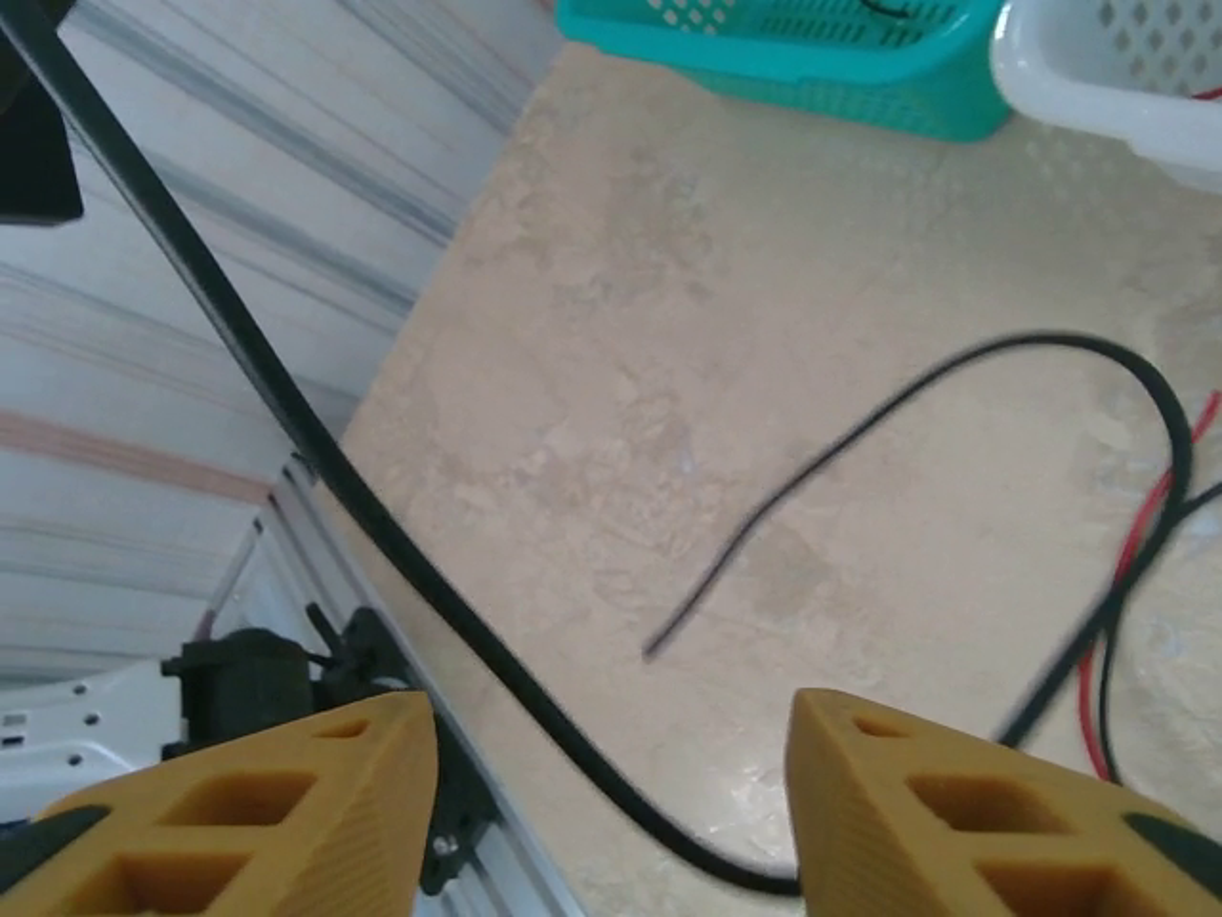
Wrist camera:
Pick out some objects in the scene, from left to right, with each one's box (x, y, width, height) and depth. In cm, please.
- teal plastic basket: [558, 0, 450, 141], 26.1 cm
- white plastic basket: [991, 0, 231, 193], 26.5 cm
- red wire: [1077, 390, 145, 389], 26.7 cm
- black cable: [1094, 481, 128, 304], 26.7 cm

